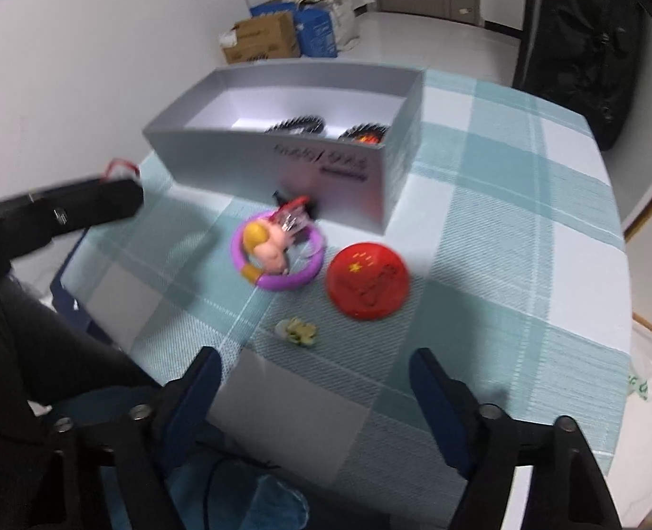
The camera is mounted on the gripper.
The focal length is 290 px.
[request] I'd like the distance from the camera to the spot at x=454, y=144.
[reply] 197 mm
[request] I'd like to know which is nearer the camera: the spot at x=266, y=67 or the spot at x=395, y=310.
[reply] the spot at x=395, y=310
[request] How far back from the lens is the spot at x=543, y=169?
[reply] 172 mm
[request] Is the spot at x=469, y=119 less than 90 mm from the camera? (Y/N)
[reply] N
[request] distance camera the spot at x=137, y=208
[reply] 104 mm
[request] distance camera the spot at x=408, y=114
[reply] 139 mm
